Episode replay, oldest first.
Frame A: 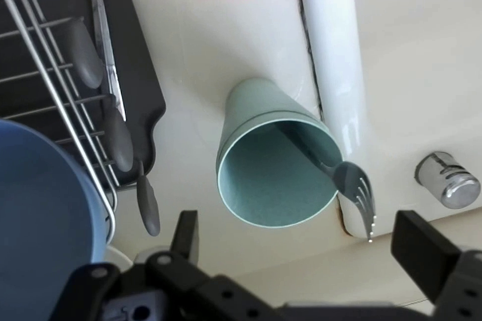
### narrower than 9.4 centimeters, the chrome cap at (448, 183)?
yes

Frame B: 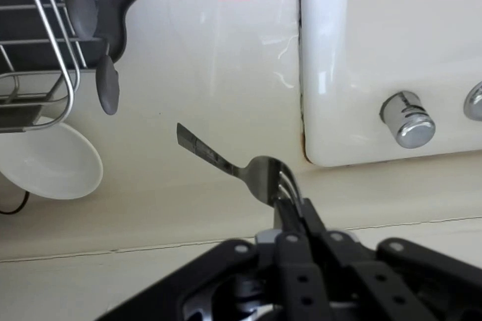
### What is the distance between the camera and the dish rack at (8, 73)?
36.4 centimeters

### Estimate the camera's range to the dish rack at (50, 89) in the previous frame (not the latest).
22.9 centimeters

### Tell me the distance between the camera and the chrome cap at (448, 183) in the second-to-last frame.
37.2 centimeters

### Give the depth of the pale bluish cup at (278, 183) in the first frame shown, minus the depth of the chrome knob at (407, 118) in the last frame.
-8.4 centimeters

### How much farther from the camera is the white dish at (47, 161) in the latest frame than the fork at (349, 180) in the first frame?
24.6 centimeters

